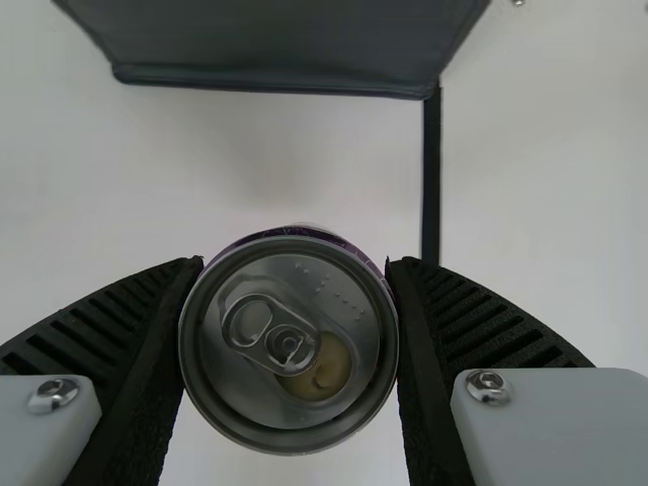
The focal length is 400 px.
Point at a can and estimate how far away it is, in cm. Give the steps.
Position in the image: (289, 334)
Edge pixels: (288, 226), (288, 454)
Span in the image = 454 - 226 = 228 px
Real span ~ 5.5 cm
Depth = focal length * real span / span in the image = 400 * 5.5 / 228 = 9.6 cm
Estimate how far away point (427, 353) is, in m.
0.079
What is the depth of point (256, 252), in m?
0.098
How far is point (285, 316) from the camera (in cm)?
9.4
